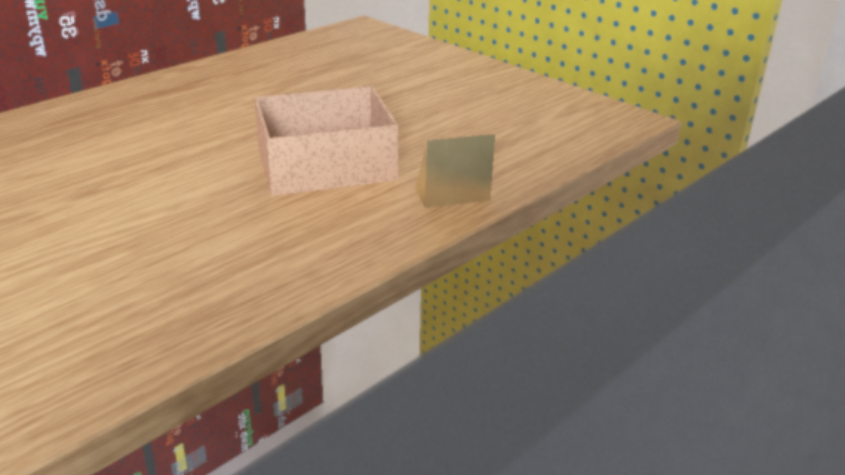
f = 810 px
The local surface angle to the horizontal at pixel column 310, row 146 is 90 degrees.
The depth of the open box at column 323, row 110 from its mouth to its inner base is 2 inches.
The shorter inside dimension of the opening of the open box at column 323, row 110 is 4 inches.
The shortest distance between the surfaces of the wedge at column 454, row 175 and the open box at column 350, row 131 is 1 inch.
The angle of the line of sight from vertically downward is 58 degrees.
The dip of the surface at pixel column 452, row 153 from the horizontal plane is 90 degrees.
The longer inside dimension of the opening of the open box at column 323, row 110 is 5 inches.
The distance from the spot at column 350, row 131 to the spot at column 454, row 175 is 4 inches.
